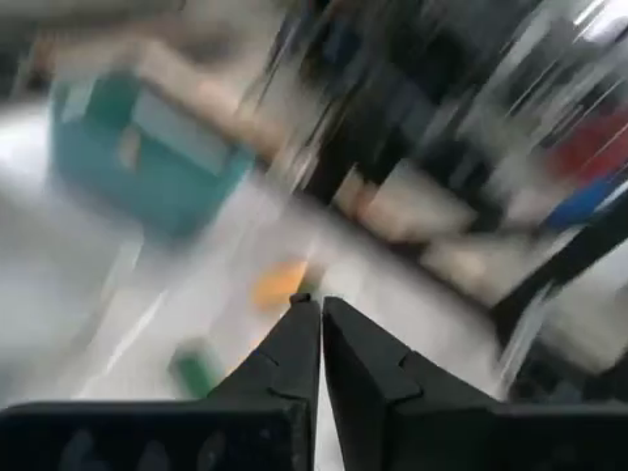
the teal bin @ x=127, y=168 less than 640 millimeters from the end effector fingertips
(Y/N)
Y.
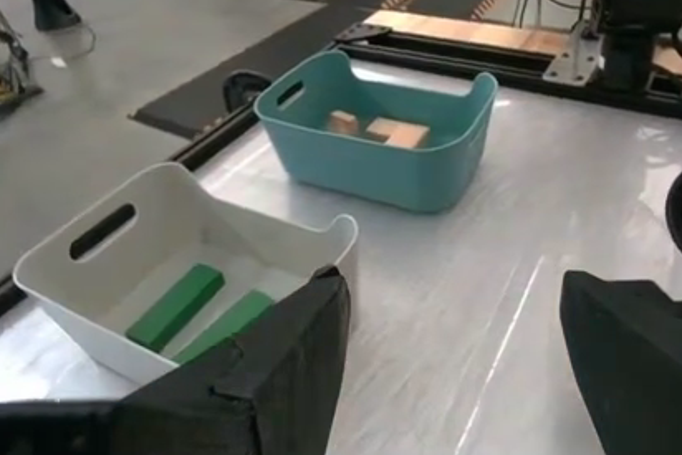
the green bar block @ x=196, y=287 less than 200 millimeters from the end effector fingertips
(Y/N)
N.
